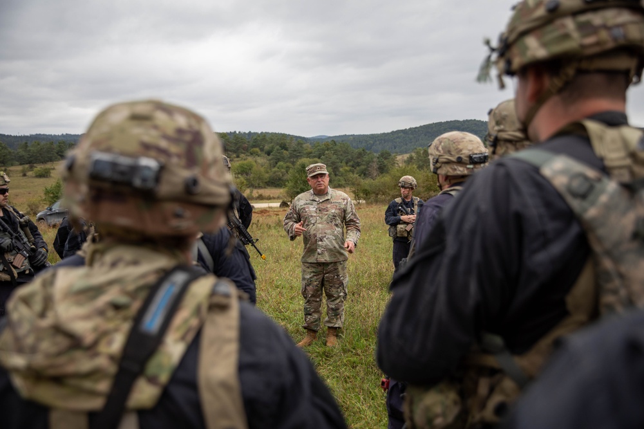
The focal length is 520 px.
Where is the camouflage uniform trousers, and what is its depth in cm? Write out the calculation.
Position in the image: (331, 290)
Endpoints: (319, 329), (326, 262)
Apparent span = √((326 - 319)² + (329 - 262)²) = 67 px
Physical span ≈ 63.3 cm
Distance from the camera = focal length · physical span / apparent span = 520 · 63.3 / 67 = 491.3 cm
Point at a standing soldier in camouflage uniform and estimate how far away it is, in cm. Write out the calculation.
Position in the image: (322, 250)
Endpoints: (321, 164), (328, 345)
Apparent span = √((328 - 321)² + (345 - 164)²) = 181 px
Physical span ≈ 171.0 cm
Distance from the camera = focal length · physical span / apparent span = 520 · 171.0 / 181 = 491.3 cm
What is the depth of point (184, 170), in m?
1.830
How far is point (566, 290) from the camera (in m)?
1.835
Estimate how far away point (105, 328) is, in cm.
173.2
